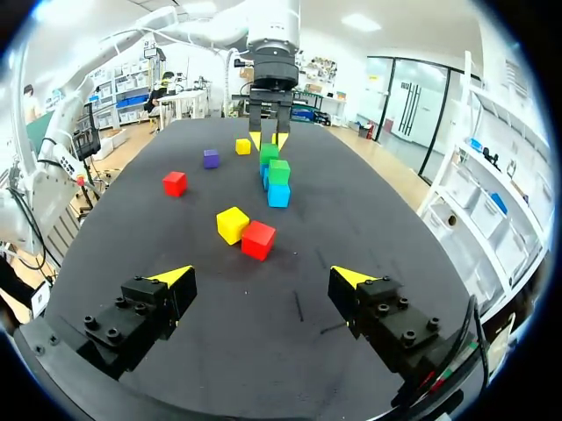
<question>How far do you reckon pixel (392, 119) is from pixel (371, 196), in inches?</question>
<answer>Around 174.9 in, point to point.</answer>
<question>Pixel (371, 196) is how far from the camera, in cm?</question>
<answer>The camera is 36.0 cm from pixel (371, 196).</answer>
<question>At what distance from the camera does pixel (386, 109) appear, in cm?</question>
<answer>339.9 cm or so.</answer>
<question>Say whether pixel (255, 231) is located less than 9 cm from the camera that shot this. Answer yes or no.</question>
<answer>no</answer>
